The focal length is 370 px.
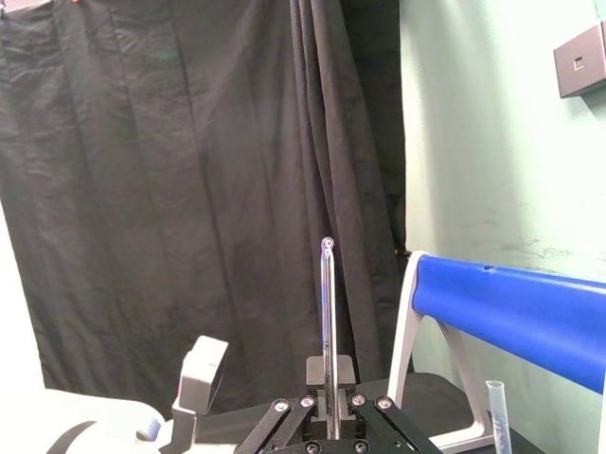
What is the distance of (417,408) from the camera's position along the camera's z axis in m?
0.62

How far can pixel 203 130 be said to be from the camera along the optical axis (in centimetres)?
116.1

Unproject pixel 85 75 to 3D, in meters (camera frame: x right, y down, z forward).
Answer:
(-0.706, -0.505, 1.180)

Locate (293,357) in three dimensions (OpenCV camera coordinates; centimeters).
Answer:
(-4.2, 38.5, 115.5)

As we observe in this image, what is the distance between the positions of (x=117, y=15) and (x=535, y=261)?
1374mm

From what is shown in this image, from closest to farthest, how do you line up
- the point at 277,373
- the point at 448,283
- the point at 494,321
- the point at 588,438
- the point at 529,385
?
the point at 494,321, the point at 448,283, the point at 588,438, the point at 529,385, the point at 277,373

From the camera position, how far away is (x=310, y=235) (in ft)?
3.35

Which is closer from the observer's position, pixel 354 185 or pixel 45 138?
pixel 354 185

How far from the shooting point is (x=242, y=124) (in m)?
1.15

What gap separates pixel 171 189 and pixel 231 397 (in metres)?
0.69

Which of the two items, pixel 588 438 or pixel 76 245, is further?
pixel 76 245

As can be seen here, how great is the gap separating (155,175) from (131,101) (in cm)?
24.8

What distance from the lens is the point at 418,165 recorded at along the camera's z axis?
1.25 m

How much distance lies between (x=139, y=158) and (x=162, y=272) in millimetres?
371

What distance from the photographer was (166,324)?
1190 mm

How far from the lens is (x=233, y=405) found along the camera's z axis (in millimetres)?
1187

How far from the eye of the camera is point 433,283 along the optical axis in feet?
1.46

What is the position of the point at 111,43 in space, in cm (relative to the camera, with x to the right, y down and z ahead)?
(-61.9, -60.4, 117.1)

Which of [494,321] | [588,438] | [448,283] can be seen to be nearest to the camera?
[494,321]

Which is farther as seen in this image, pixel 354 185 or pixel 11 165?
pixel 11 165

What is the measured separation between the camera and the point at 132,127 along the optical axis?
1175 millimetres

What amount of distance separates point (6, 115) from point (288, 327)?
3.751ft

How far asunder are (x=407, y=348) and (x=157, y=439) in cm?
30.6
